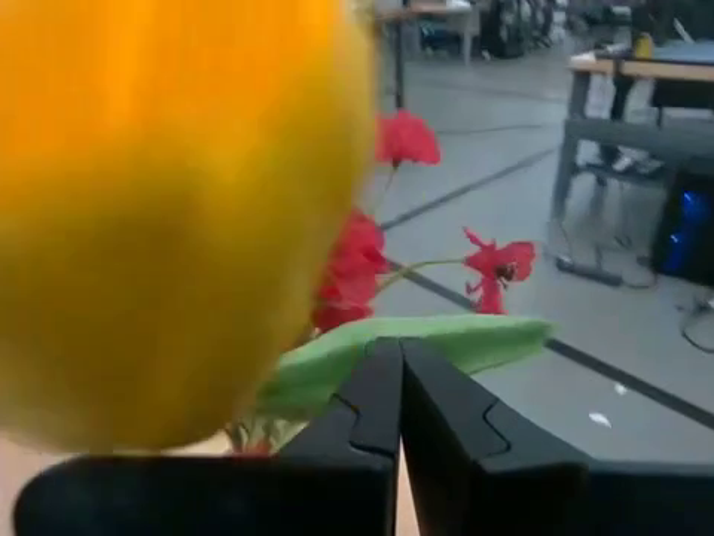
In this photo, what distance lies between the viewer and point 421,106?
15.720 feet

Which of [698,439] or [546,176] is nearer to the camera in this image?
[698,439]

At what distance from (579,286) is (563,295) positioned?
0.371ft

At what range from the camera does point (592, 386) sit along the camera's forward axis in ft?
5.33

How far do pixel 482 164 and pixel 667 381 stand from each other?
7.426 ft

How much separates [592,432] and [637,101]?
1836 mm

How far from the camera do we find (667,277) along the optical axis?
2159 mm

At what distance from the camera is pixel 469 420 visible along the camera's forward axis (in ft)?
0.22

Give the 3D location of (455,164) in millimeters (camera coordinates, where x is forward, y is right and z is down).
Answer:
(3591, 742, -775)

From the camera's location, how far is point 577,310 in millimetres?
1992

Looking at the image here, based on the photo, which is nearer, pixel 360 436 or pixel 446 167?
pixel 360 436

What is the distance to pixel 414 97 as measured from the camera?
4971 mm

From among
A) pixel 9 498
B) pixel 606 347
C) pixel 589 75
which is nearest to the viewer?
pixel 9 498

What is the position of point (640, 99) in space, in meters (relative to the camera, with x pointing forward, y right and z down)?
(2.448, 1.458, -0.868)

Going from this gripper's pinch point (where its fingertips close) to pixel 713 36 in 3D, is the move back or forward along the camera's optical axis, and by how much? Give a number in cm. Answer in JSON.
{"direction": "forward", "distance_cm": 175.0}

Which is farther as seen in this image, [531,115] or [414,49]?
[414,49]

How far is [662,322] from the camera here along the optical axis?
189.6 centimetres

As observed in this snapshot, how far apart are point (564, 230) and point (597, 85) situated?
766 mm

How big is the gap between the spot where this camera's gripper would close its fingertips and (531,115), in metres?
4.81

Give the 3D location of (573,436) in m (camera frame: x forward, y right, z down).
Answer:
(1.449, 0.660, 0.515)

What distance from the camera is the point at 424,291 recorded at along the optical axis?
7.066 ft

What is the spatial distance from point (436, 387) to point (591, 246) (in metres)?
2.65

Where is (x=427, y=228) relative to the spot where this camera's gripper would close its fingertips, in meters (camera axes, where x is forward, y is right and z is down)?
(2.591, 0.388, -0.241)

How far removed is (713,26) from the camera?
185.1 cm

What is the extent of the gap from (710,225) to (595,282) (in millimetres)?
493

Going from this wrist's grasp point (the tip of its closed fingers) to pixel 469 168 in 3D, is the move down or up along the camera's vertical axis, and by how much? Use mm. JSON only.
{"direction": "up", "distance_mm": 739}

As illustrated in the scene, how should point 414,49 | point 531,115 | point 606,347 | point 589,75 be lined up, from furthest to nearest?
point 414,49 → point 531,115 → point 589,75 → point 606,347
